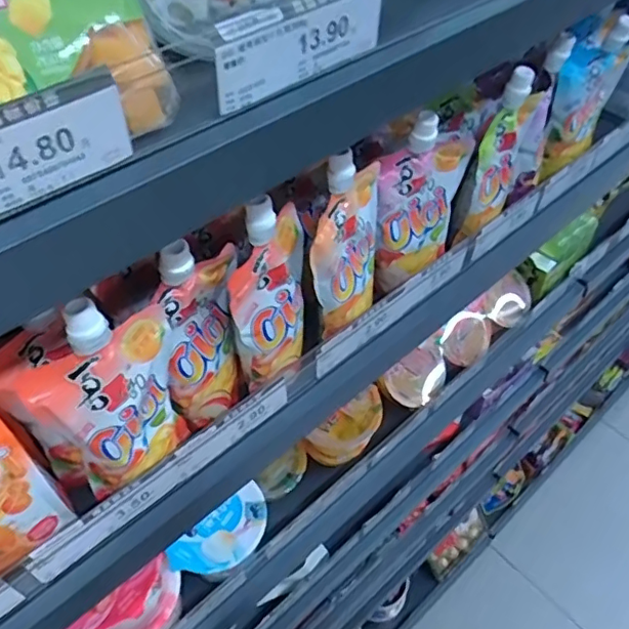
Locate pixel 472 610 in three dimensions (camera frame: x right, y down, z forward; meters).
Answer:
(0.451, 0.843, 1.660)

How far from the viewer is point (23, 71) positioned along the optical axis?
0.677 ft

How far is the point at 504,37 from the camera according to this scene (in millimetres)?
561

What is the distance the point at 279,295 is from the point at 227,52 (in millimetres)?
184

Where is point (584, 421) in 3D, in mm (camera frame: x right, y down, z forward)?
(830, 329, 1789)

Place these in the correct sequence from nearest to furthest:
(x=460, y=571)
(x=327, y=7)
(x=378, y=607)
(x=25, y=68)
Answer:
(x=25, y=68)
(x=327, y=7)
(x=378, y=607)
(x=460, y=571)

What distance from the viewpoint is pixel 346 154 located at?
1.256 feet

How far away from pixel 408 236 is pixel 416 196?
0.109 feet

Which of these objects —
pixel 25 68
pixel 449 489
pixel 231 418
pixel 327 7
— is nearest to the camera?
pixel 25 68

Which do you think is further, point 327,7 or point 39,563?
point 39,563

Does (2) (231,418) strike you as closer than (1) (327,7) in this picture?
No

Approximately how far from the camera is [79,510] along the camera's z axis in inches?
15.94

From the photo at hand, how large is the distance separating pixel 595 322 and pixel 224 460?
104.3cm

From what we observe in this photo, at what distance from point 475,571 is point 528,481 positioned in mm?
292

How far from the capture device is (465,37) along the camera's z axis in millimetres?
392

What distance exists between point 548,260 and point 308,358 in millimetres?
503

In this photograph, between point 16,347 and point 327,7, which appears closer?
point 327,7

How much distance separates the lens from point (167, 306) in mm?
356

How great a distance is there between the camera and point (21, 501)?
1.097ft

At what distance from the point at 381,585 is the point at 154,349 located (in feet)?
3.648

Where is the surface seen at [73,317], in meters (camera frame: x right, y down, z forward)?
(-0.119, 0.001, 0.288)

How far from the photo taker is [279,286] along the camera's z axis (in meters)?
0.393

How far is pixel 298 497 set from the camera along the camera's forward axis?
69.4 centimetres
